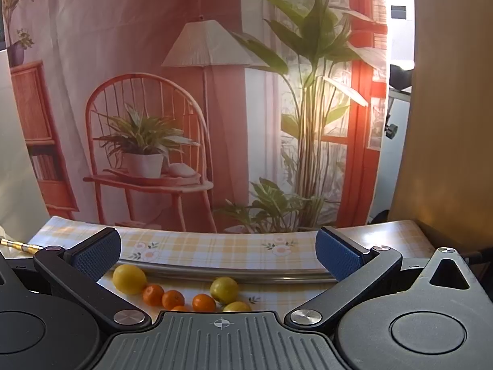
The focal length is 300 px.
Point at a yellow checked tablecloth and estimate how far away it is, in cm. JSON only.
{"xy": [216, 250], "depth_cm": 59.8}
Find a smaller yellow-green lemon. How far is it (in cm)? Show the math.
Position in the image: (224, 289)
Edges: (209, 290), (239, 290)
Size in the image = 239 - 209 = 30 px
Actual size ≈ 4.7 cm
Depth = focal length * actual size / size in the image = 300 * 4.7 / 30 = 47.0 cm
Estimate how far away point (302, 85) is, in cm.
74.2
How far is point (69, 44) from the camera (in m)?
0.803
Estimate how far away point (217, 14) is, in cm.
70.2
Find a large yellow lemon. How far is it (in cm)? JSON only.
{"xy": [128, 279], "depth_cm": 47.0}
